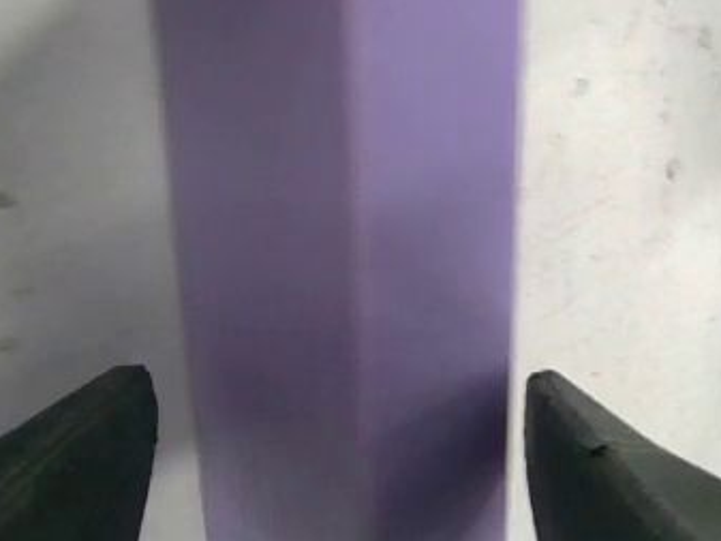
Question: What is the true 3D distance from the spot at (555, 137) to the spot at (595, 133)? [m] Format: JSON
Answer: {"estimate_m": 0.014}

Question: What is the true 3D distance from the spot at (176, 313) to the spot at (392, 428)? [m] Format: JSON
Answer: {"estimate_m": 0.052}

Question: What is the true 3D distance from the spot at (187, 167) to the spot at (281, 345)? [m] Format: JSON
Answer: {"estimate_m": 0.034}

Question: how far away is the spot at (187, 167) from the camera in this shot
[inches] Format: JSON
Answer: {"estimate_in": 5.8}

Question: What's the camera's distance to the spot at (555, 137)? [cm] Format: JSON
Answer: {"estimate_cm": 21.3}

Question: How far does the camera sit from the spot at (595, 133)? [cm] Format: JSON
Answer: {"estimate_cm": 22.1}

